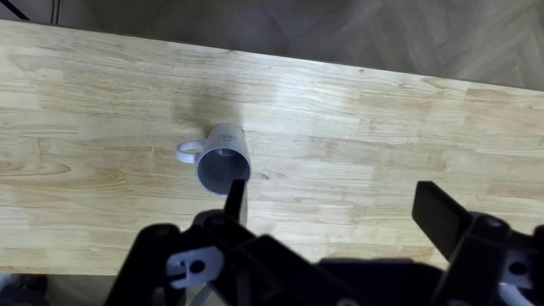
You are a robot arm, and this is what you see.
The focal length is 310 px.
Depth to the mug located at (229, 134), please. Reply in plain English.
Looking through the camera, the mug located at (229, 134) is about 0.51 meters away.
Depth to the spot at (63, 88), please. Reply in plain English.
Looking through the camera, the spot at (63, 88) is about 0.52 meters away.
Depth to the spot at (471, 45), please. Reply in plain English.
Looking through the camera, the spot at (471, 45) is about 1.32 meters away.
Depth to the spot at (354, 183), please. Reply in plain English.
Looking through the camera, the spot at (354, 183) is about 0.66 meters away.
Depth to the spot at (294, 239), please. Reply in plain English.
Looking through the camera, the spot at (294, 239) is about 0.71 meters away.
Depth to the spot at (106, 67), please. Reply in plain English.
Looking through the camera, the spot at (106, 67) is about 0.51 meters away.
